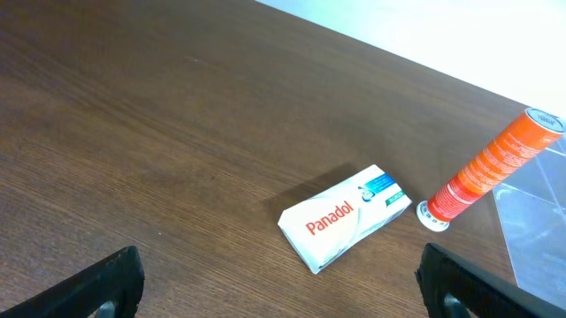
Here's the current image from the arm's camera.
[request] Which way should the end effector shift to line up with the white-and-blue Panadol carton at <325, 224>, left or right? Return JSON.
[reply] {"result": "right"}
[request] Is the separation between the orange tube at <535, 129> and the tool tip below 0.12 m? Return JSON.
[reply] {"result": false}
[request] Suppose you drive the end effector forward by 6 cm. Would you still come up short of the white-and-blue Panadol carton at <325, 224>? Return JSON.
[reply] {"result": true}
